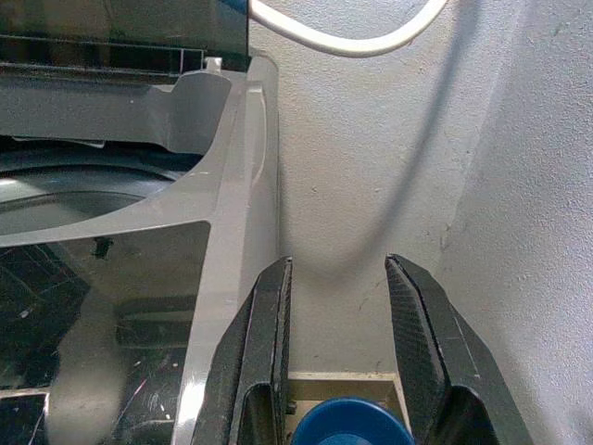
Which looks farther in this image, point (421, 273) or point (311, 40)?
point (311, 40)

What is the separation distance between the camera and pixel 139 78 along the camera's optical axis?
14.69 inches

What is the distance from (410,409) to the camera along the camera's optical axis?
82 millimetres

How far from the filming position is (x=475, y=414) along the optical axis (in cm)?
6.5

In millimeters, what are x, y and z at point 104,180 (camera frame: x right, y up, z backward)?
(-240, 47, -459)

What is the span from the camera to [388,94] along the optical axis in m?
0.542

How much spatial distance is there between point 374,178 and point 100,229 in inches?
19.53

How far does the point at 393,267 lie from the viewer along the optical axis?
0.105 m

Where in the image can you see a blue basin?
(348,421)

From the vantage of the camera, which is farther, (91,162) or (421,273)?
(91,162)

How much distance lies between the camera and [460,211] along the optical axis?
0.624 metres

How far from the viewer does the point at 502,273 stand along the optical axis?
19.95 inches

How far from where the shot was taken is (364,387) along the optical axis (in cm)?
83.1

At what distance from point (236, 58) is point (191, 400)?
0.339 m

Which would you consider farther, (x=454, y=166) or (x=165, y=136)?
(x=454, y=166)

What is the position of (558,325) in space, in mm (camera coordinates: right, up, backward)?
(284, -118, -406)

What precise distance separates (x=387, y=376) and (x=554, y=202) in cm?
57.0

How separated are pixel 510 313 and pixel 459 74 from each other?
33.7cm
